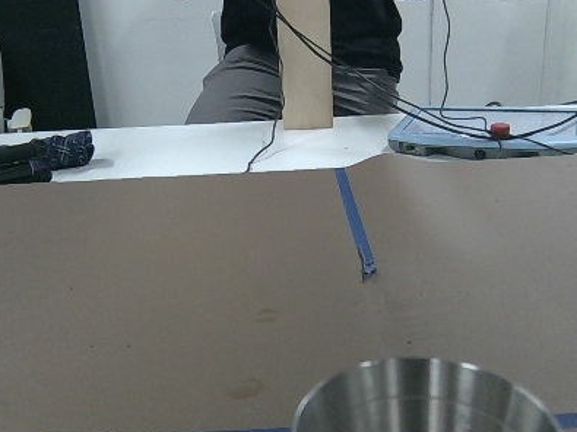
Operator: If I'm looking through this camera, how far away is the spot at pixel column 542, row 168?
A) 187 in
B) 96 in
C) 25 in
D) 49 in
Robot: C)
Operator: what is distance of the spot at pixel column 497, row 31 to the camera
A) 99 in
B) 158 in
Robot: A)
Operator: What's the distance from my viewpoint to the spot at pixel column 434, row 143?
A) 10 in
B) 20 in
C) 41 in
D) 5 in
Robot: C)
Operator: how far between the spot at pixel column 542, row 168 and the spot at pixel column 443, row 12
A) 79 in
B) 346 in
C) 211 in
D) 129 in
Robot: A)
Operator: The spot at pixel column 354, row 336 is further than the spot at pixel column 453, row 388 by how much?
A) 19 in
B) 9 in
Robot: B)
Operator: Can you tell how far the spot at pixel column 443, row 12 is from the camera?
A) 209 in
B) 98 in
C) 46 in
Robot: B)
